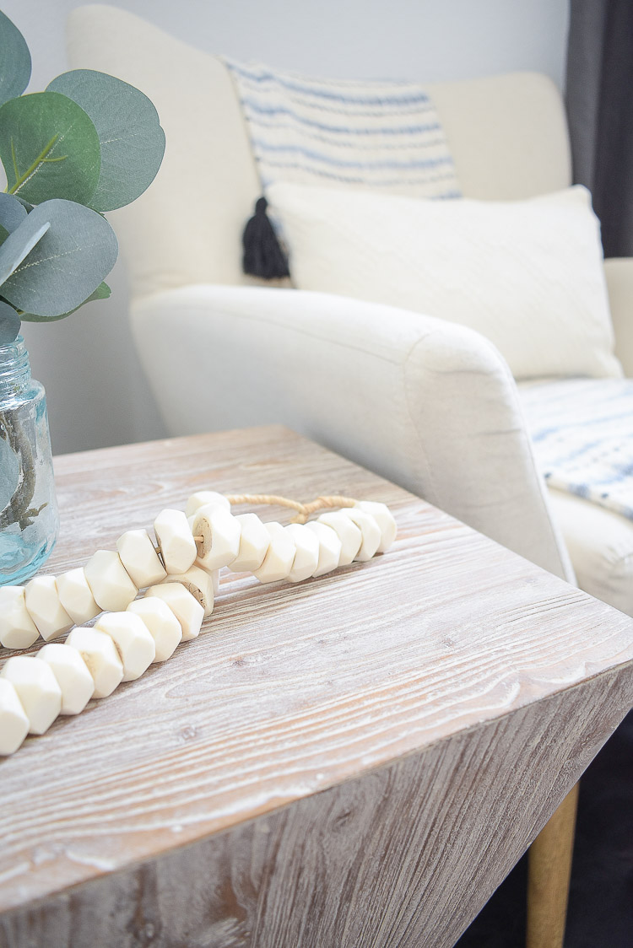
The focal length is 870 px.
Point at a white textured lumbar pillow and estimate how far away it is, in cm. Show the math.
Location: (464, 266)
Endpoints: (273, 212), (607, 306)
Size in the image = √((607 - 273)² + (306 - 212)²) = 347 px
Actual size ≈ 47.9 cm
Distance = focal length · actual size / size in the image = 870 · 47.9 / 347 = 120.1 cm
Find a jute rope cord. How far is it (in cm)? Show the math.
Location: (294, 504)
Endpoints: (227, 499), (352, 506)
Size in the image = √((352 - 227)² + (506 - 499)²) = 125 px
Actual size ≈ 10.5 cm
Distance = focal length · actual size / size in the image = 870 · 10.5 / 125 = 73.1 cm
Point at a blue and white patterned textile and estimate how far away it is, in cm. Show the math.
Location: (343, 132)
Endpoints: (241, 105), (451, 161)
Size in the image = √((451 - 241)² + (161 - 105)²) = 217 px
Actual size ≈ 33.5 cm
Distance = focal length · actual size / size in the image = 870 · 33.5 / 217 = 134.3 cm
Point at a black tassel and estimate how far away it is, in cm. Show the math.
Location: (263, 246)
Endpoints: (259, 198), (268, 279)
Size in the image = √((268 - 259)² + (279 - 198)²) = 81 px
Actual size ≈ 11.1 cm
Distance = focal length · actual size / size in the image = 870 · 11.1 / 81 = 119.2 cm
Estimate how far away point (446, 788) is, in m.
0.548
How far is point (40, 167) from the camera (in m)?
0.601
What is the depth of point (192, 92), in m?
1.186
